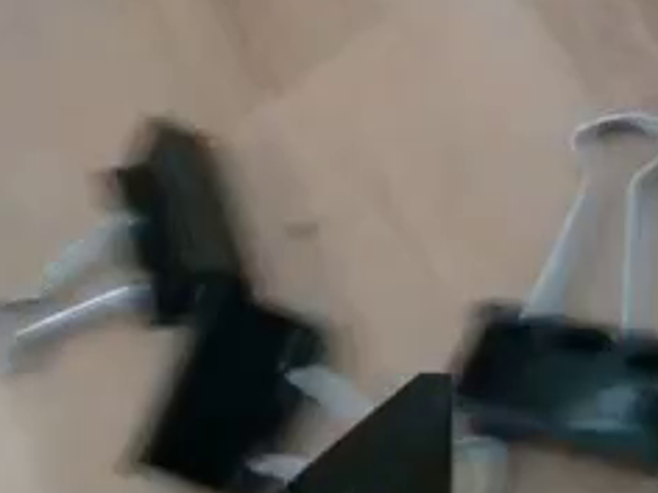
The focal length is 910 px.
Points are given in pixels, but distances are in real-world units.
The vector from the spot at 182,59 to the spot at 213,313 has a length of 0.064 meters.
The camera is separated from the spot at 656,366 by 0.130 meters.
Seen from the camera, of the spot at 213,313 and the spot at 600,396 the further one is the spot at 213,313.
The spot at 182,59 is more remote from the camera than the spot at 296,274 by 0.028 meters.
